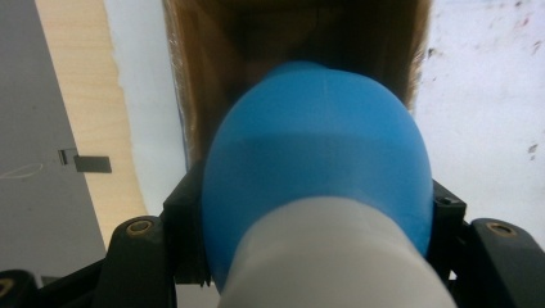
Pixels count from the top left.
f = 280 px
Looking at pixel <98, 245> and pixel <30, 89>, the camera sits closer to pixel <30, 89>.
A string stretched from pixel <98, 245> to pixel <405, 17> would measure 1.350 metres.
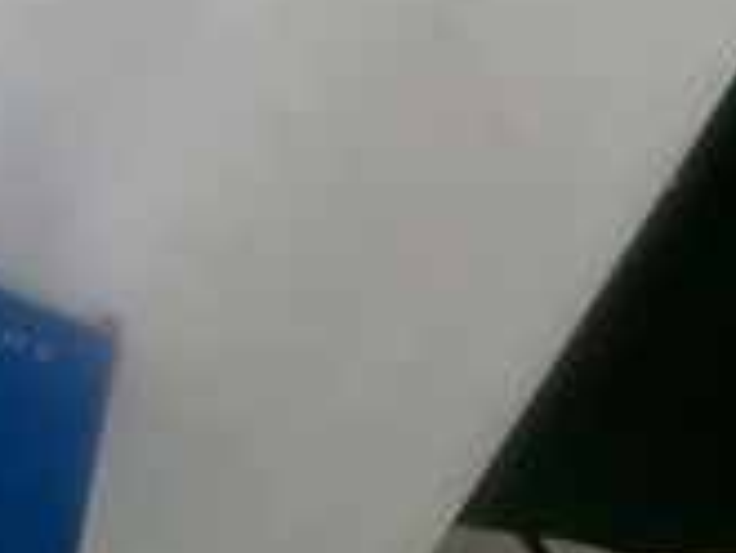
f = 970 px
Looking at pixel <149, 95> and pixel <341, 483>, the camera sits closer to pixel <149, 95>.
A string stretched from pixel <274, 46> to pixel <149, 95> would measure 0.041 metres.
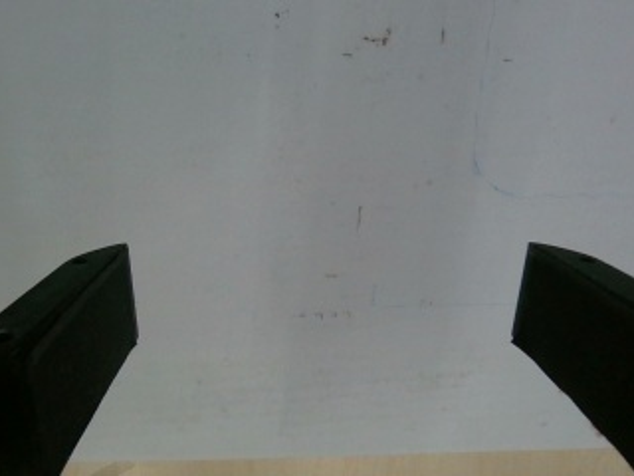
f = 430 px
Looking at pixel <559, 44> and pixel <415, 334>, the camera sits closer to pixel <559, 44>.
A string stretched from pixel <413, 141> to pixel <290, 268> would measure 0.102 metres.
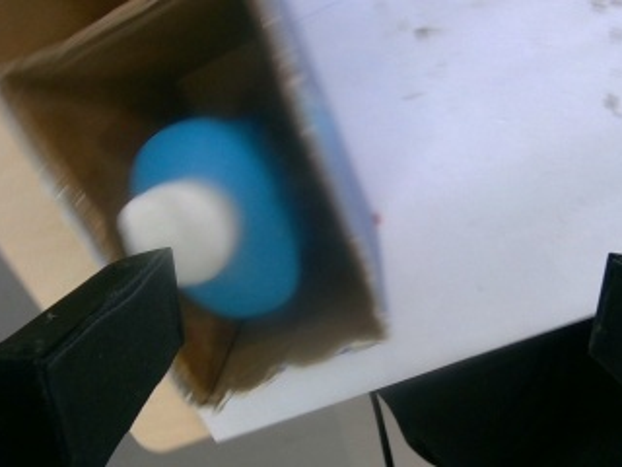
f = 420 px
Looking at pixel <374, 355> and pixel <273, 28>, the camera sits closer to pixel <273, 28>.
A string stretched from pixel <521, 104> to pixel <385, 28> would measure 0.110 metres.
